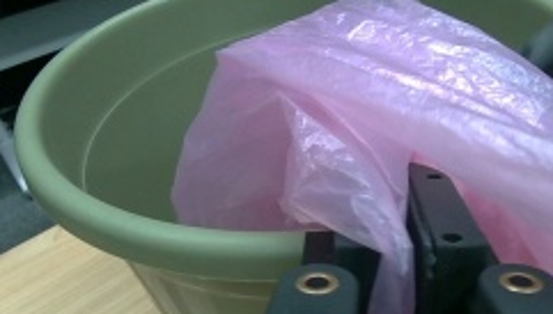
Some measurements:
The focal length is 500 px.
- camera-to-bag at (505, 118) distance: 10 cm
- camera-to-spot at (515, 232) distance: 10 cm
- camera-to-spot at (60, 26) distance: 185 cm
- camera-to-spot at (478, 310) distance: 7 cm
